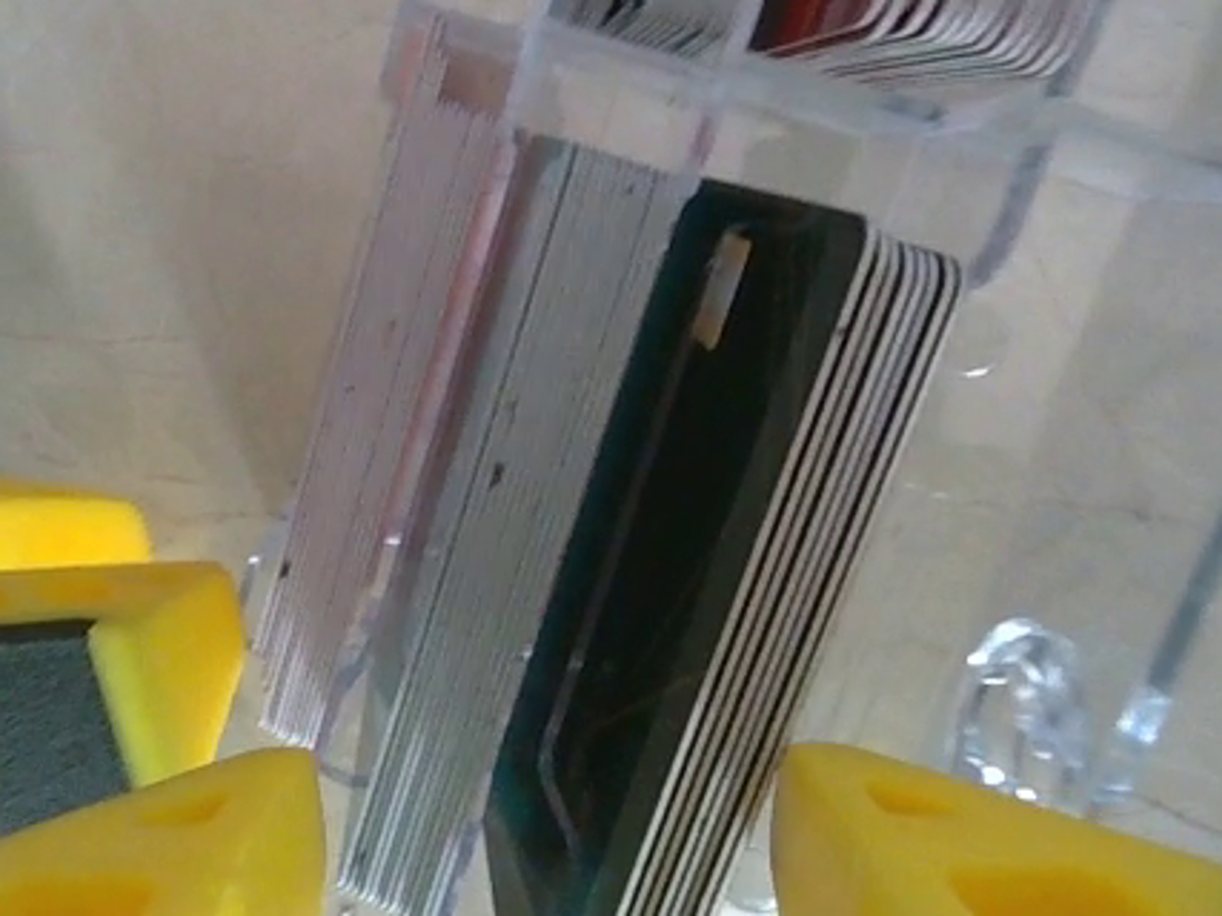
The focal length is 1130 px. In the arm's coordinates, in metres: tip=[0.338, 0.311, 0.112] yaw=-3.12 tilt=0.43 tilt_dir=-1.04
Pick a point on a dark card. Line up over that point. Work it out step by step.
Dark card: pixel (682, 639)
Spot straight below the gripper: (573, 740)
Offset right in the picture: about 0.010 m
Offset up in the picture: about 0.013 m
Picture right, in the arm's axes = (cos(yaw), sin(yaw)) = (cos(-3.12), sin(-3.12)) = (-1.000, -0.022)
Picture up, in the arm's axes = (-sin(yaw), cos(yaw)) = (0.022, -1.000)
Move = offset right * picture right + offset up * picture up = 0.010 * (-1.000, -0.022) + 0.013 * (0.022, -1.000) = (-0.010, -0.013) m
Target = tip + move = (0.338, 0.311) + (-0.010, -0.013) = (0.328, 0.298) m
Distance to move = sqrt((-0.010)^2 + (-0.013)^2) = 0.016 m
Lined up before the move (within 0.02 m)? 0.016 < 0.02, so yes
